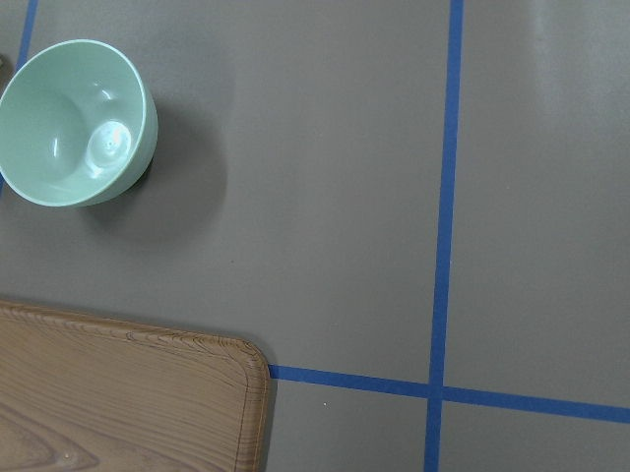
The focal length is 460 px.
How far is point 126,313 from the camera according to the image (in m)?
0.38

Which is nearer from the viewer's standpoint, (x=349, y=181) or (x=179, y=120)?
(x=349, y=181)

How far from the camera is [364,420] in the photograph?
33.4 centimetres

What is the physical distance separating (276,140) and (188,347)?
0.18 meters

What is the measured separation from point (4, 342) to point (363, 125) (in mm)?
350

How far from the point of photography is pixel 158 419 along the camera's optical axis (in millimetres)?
348

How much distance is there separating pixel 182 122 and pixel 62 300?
7.27 inches

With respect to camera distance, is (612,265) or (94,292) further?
(94,292)

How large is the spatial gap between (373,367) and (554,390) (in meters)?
0.12

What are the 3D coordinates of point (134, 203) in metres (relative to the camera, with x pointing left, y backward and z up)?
(0.156, -0.394, 0.031)

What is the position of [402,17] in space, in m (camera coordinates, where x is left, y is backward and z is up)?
(-0.071, -0.374, 0.181)

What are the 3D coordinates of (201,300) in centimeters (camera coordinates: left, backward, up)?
(9.2, -37.0, -5.0)

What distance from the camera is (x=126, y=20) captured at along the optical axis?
1.386 feet

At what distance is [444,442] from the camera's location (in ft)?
1.06

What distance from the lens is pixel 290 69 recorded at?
0.39 meters

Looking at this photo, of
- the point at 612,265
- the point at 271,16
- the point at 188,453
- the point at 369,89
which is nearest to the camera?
the point at 612,265

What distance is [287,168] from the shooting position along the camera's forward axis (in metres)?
0.37

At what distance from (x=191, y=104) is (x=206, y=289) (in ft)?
0.53

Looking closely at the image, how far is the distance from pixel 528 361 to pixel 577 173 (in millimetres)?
140

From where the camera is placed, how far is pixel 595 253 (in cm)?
32.2

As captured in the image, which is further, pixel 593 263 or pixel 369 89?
pixel 369 89

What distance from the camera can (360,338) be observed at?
0.34 m

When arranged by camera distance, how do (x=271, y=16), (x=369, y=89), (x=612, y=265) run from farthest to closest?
1. (x=271, y=16)
2. (x=369, y=89)
3. (x=612, y=265)
